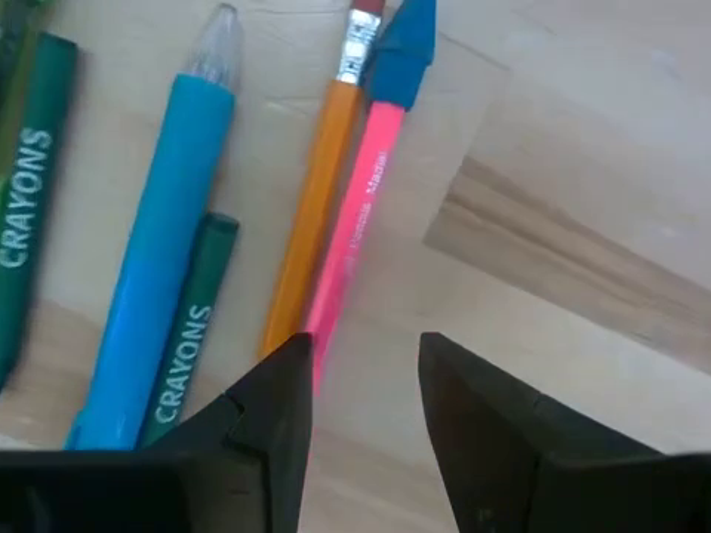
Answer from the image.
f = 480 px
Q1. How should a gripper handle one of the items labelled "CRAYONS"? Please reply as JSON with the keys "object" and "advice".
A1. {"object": "crayon", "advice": "Grip it gently around the middle, as excessive force may snap it."}

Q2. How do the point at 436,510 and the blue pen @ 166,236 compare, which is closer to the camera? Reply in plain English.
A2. Looking at the point at 436,510 and the blue pen @ 166,236, the camera sits closer to the blue pen @ 166,236.

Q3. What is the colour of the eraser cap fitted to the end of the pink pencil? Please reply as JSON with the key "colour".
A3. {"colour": "blue"}

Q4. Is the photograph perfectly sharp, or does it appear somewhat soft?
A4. The photograph appears somewhat soft, with fine details slightly blurred.

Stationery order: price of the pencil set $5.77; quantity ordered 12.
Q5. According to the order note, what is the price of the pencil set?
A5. The price of the pencil set is $5.77.

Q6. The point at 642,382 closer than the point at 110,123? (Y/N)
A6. N

